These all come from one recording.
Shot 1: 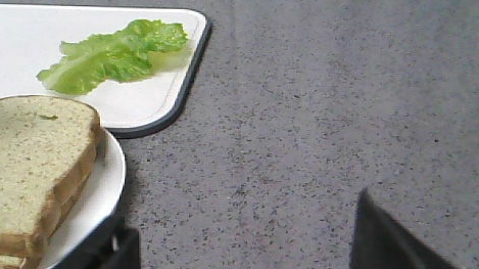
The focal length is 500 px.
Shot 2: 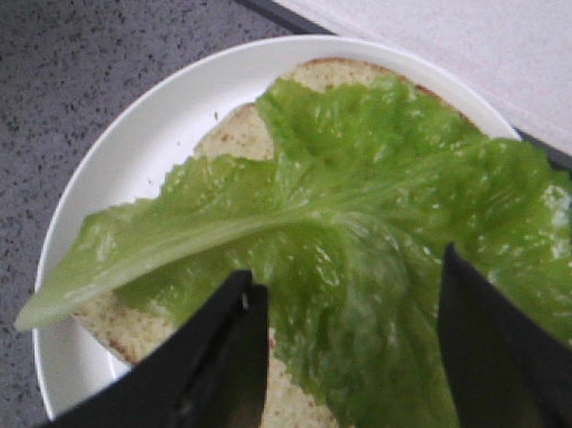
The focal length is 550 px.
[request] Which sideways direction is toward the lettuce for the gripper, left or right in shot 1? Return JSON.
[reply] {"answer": "left"}
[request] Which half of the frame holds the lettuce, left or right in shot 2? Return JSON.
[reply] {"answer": "right"}
